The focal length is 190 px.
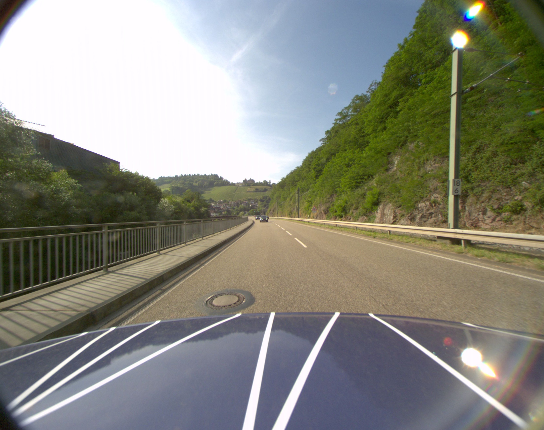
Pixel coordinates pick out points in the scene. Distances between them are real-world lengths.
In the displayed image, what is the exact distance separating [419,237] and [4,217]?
27102mm

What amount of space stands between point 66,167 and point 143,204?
14.0 meters

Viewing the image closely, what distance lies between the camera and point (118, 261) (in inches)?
209

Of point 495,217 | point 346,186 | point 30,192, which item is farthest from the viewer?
point 346,186

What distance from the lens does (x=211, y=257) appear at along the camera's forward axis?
8.04 meters

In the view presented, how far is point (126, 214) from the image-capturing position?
30935 mm

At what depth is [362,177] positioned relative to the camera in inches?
1311

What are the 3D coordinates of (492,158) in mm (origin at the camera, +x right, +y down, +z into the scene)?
(14251, -3785, 12399)

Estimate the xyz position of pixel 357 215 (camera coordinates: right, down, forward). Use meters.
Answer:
(13.26, -0.28, 29.88)

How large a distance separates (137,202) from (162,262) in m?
31.7

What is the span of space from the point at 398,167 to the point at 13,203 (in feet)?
124

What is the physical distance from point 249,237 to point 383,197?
19.0 meters

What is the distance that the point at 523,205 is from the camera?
10.3 meters

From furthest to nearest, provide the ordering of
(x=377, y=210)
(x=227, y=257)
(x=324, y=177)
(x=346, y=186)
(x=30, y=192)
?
(x=324, y=177), (x=346, y=186), (x=377, y=210), (x=30, y=192), (x=227, y=257)

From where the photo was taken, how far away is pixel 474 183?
508 inches

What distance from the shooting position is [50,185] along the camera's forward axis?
21.3 meters

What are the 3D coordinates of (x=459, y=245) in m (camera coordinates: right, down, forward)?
(6.61, 1.01, 6.75)

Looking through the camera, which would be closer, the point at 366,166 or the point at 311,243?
the point at 311,243

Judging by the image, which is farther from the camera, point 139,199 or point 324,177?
point 324,177

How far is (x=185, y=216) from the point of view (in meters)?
63.4

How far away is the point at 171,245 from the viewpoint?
8.10m

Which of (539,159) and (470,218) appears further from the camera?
(470,218)

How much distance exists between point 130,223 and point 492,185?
3911cm
